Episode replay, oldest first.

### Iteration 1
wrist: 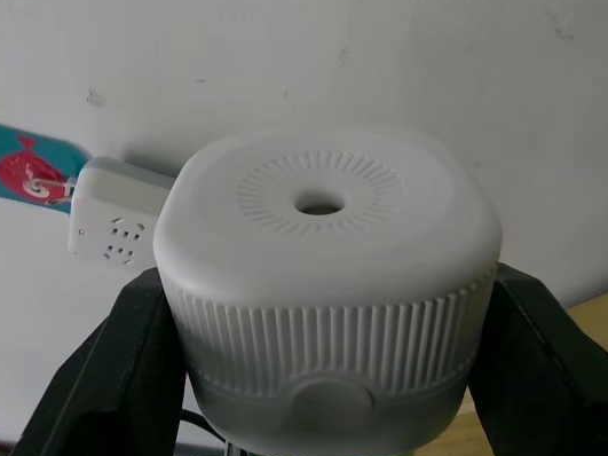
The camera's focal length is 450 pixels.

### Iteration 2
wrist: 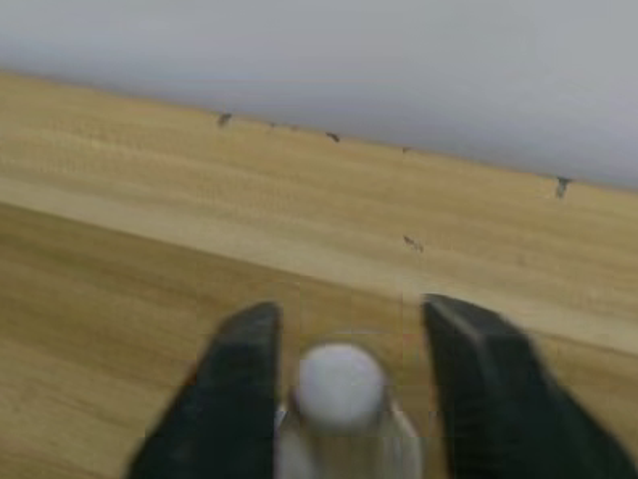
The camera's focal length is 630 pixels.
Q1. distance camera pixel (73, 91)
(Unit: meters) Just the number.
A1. 0.198

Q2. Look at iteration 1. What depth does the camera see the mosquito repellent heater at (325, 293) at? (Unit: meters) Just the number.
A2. 0.062

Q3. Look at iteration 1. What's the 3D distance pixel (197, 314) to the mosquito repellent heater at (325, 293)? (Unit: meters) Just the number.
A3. 0.020

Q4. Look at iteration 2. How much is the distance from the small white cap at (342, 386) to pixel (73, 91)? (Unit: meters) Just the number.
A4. 0.153

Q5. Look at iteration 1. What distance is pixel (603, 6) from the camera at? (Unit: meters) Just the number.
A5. 0.183

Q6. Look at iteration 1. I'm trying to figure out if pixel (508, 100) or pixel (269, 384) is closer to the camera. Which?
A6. pixel (269, 384)

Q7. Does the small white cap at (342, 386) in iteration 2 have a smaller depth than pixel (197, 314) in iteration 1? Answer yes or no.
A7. No.

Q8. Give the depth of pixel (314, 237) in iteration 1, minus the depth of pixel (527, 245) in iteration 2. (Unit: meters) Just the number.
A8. -0.085

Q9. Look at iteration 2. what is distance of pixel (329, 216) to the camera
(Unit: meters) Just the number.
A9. 0.160

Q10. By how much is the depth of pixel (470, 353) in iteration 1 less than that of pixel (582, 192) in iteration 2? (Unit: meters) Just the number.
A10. 0.092

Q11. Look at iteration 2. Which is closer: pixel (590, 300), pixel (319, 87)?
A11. pixel (590, 300)

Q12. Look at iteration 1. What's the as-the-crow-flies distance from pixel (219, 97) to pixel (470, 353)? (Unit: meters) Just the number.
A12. 0.199

